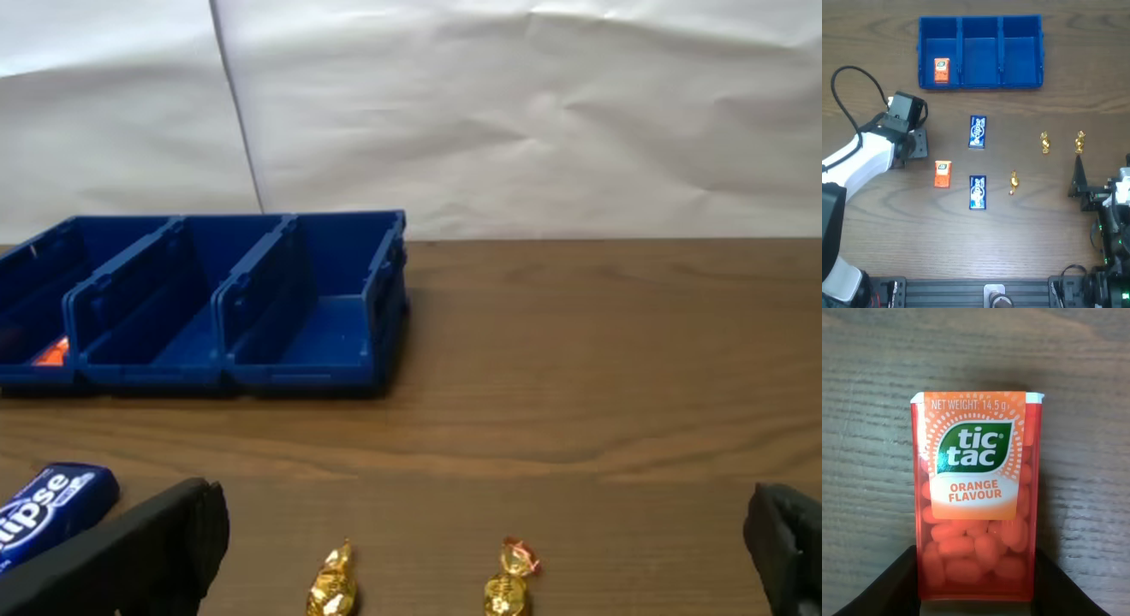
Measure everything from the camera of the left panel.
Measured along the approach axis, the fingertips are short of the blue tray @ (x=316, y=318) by 0.339 m.
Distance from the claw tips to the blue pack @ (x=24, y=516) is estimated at 0.298 m.
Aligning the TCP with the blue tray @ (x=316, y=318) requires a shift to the left.
